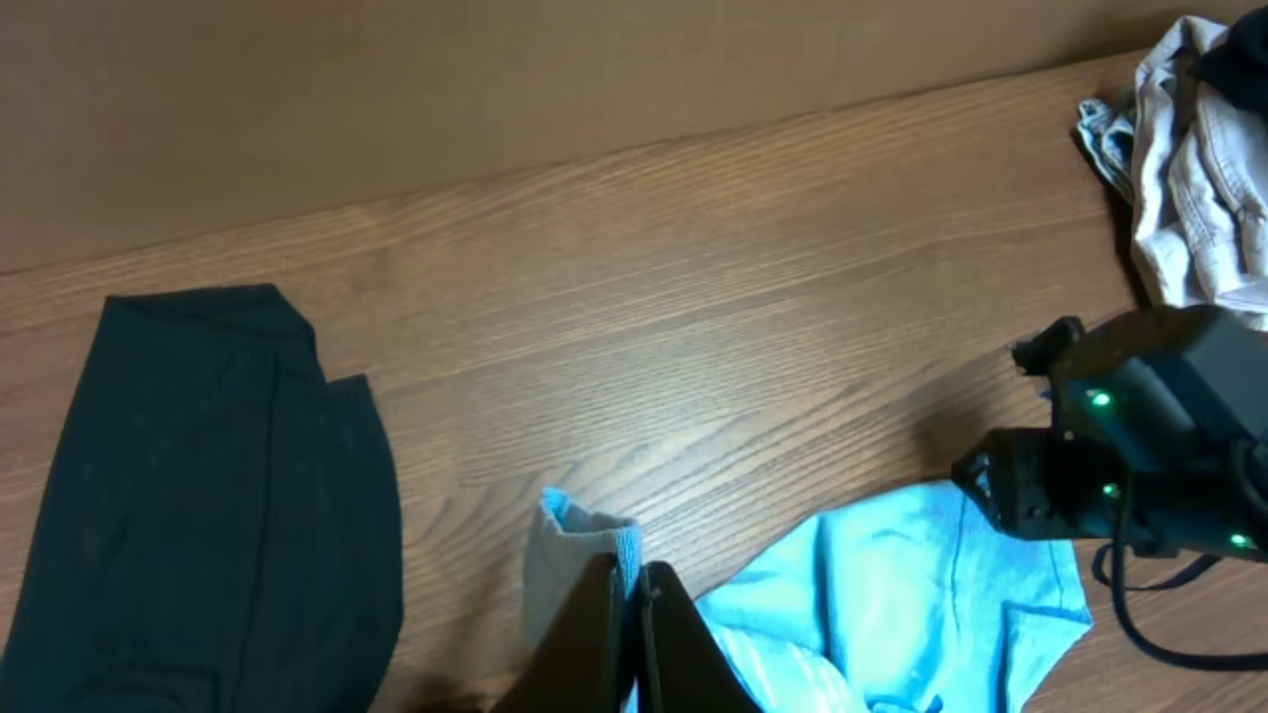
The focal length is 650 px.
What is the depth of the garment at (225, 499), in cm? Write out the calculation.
Actual size ≈ 23.0 cm
Edge pixels: (44, 499), (397, 499)
Size in the image = 397 - 44 = 353 px
Depth = focal length · actual size / size in the image = 650 · 23.0 / 353 = 42.4 cm
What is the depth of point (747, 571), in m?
0.46
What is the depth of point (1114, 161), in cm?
59.0
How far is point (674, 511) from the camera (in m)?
0.47
